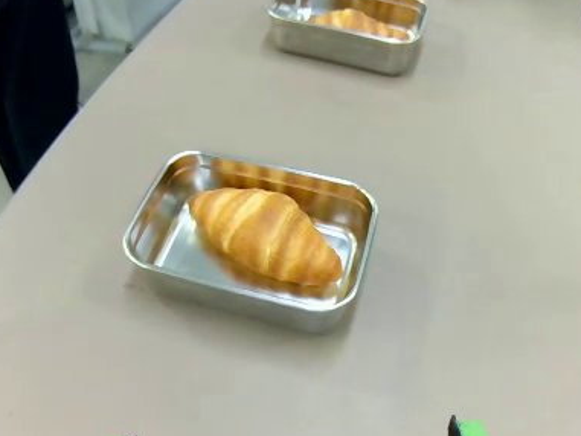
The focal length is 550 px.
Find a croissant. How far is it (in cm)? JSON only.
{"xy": [258, 227], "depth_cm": 43.6}
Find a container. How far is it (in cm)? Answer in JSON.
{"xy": [163, 243], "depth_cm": 47.4}
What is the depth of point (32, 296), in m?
0.451
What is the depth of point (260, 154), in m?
0.545
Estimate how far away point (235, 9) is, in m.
0.700
